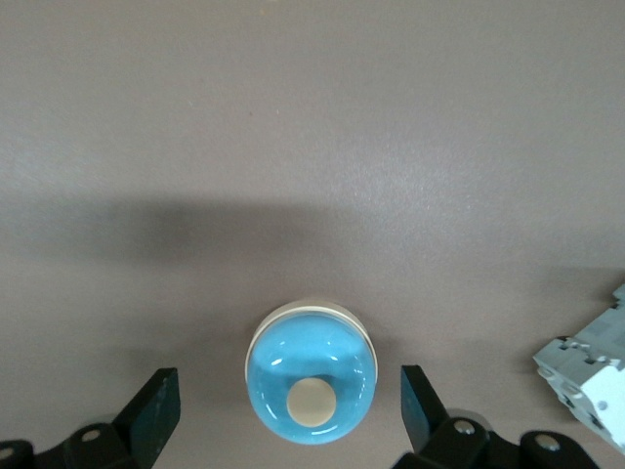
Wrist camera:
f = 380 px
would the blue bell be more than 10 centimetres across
No
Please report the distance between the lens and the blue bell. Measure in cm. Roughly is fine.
Approximately 15 centimetres
